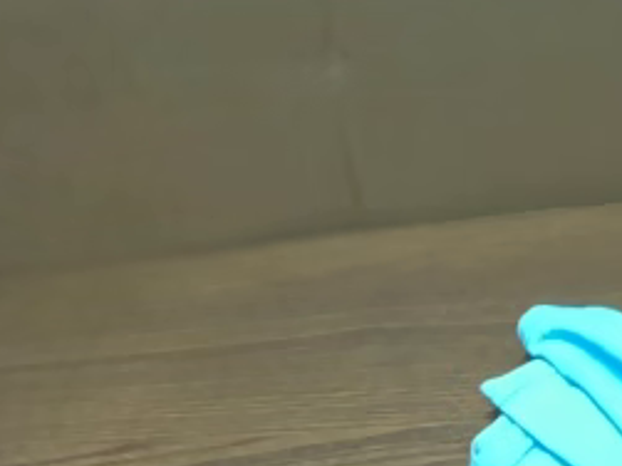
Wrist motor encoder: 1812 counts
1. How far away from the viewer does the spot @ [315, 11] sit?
In camera coordinates, the spot @ [315, 11] has a depth of 0.580 metres.
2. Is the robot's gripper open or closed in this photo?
can't tell, no gripper visible
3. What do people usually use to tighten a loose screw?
a screwdriver
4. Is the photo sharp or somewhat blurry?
somewhat blurry
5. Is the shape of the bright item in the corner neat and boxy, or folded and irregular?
folded and irregular
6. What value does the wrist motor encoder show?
The wrist motor encoder shows 1812 counts.
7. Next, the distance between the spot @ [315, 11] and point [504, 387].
Straight-line distance, the spot @ [315, 11] to point [504, 387]: 0.312 metres.
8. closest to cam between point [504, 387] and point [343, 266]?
Looking at point [504, 387] and point [343, 266], what sits nearer the lens is point [504, 387].
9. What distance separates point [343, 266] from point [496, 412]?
The distance separating point [343, 266] and point [496, 412] is roughly 0.216 metres.
